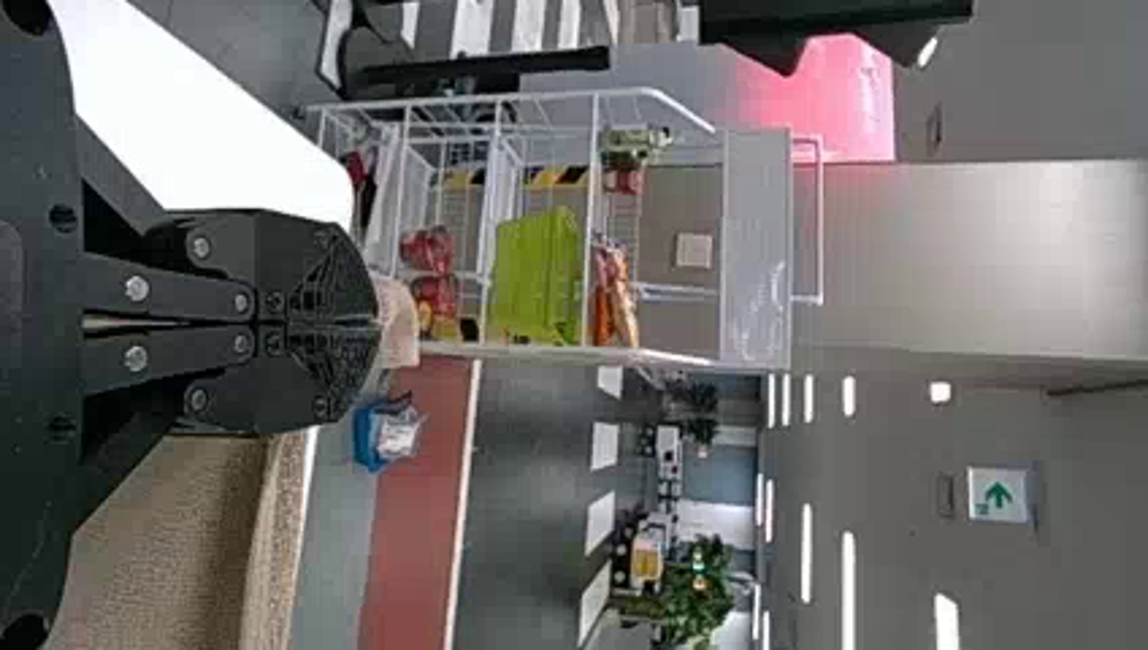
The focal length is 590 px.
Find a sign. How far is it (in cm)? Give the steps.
Location: (997, 483)
Edges: (969, 494), (1028, 497)
Apparent span = √((1028 - 969)² + (497 - 494)²) = 59 px
Actual span ≈ 24.7 cm
Distance = focal length · actual span / apparent span = 590 · 24.7 / 59 = 247.0 cm
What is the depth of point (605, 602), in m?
7.918
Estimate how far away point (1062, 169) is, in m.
1.958
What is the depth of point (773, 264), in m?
1.657
